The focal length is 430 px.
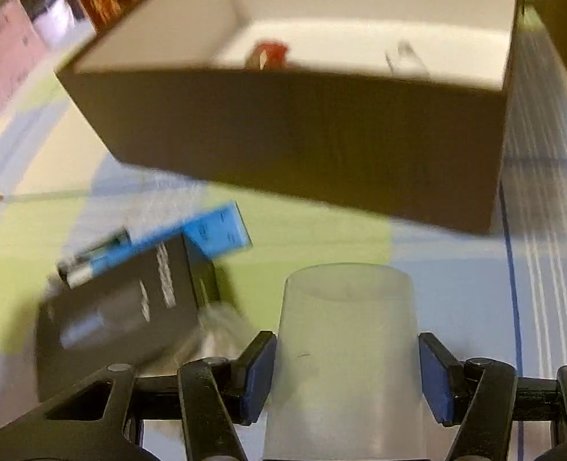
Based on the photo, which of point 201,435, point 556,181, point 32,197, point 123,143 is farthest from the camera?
point 32,197

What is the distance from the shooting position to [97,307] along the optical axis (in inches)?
9.51

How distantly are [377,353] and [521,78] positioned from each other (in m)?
0.306

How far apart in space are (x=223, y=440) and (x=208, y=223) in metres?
0.246

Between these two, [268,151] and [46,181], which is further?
[46,181]

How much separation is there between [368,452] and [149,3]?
404 mm

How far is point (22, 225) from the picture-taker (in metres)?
0.389

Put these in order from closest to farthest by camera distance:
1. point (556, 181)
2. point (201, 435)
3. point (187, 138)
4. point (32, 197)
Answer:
point (201, 435), point (556, 181), point (187, 138), point (32, 197)

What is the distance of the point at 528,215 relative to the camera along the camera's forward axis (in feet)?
0.786

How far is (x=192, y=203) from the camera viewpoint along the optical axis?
12.98 inches

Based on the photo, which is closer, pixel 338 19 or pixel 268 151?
pixel 268 151

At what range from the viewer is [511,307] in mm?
212

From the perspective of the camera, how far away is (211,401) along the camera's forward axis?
0.079 metres

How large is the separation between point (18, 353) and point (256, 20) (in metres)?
0.421

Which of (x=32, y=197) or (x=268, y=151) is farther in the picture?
(x=32, y=197)

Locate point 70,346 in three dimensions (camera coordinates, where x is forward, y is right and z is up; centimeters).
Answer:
(23.1, -13.0, -6.8)

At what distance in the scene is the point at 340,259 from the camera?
0.262 m

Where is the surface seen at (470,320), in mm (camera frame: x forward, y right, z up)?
(216, 101, -49)

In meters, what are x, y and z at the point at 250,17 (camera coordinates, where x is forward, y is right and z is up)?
(0.461, -0.045, 0.247)

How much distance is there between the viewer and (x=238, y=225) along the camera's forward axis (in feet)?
0.982

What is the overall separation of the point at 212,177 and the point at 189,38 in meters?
0.186

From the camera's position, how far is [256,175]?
29.6 centimetres

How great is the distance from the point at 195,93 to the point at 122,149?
5.77 inches
